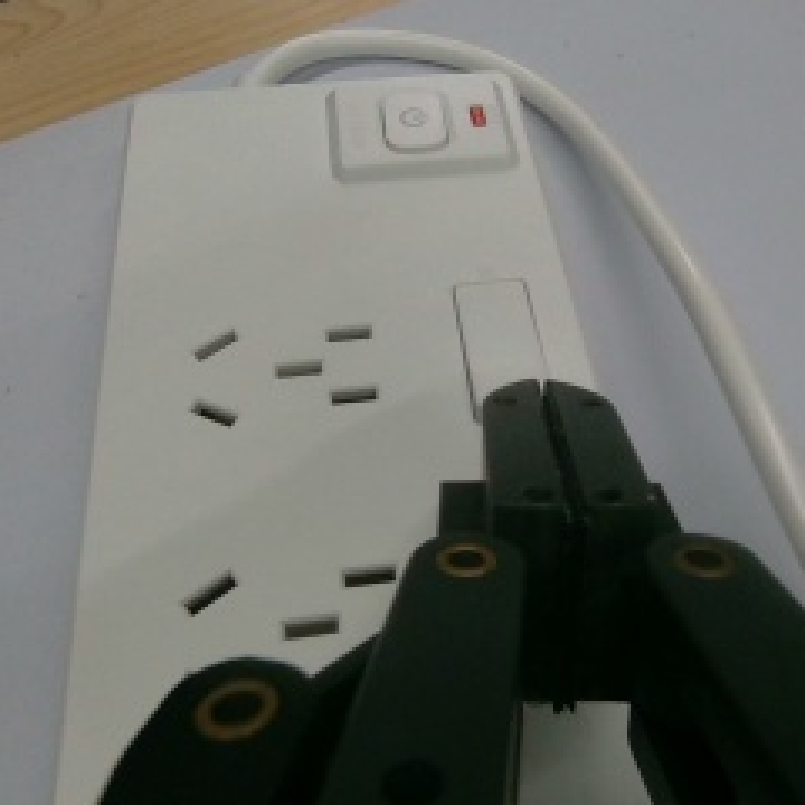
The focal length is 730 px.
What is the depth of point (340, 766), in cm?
4.9
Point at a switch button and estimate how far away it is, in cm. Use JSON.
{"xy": [414, 122], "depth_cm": 15.4}
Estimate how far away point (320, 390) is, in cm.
12.4
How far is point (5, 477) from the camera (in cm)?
14.0
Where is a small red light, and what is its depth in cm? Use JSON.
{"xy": [477, 115], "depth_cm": 15.7}
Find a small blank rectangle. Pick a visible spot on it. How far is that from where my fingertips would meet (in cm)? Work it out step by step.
Where the fingertips would meet: at (532, 444), depth ≈ 11.2 cm
Small blank rectangle: at (498, 343), depth ≈ 13.0 cm
Forward = object depth - fingertip depth = 13.0 - 11.2 = 1.8 cm
Right of the fingertips ≈ -0.4 cm
Down from the fingertips ≈ -1.7 cm
Total distance = √(forward² + right² + down²) = √(1.8² + (-0.4)² + (-1.7)²) = 2.5 cm
